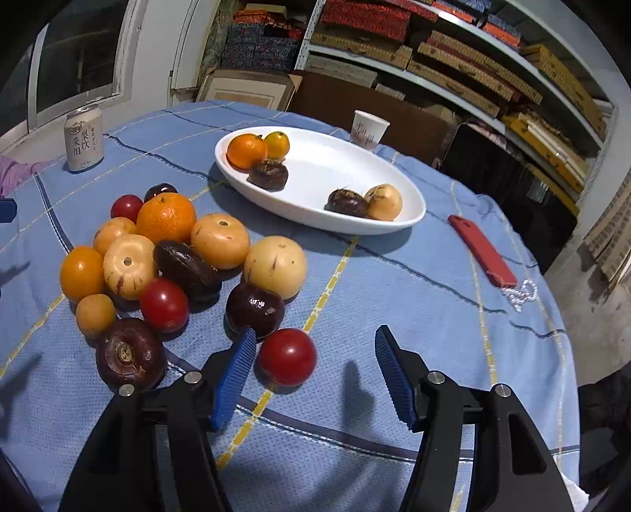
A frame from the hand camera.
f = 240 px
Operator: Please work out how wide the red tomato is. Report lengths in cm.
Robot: 3.0
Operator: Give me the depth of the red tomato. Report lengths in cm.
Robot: 11.0
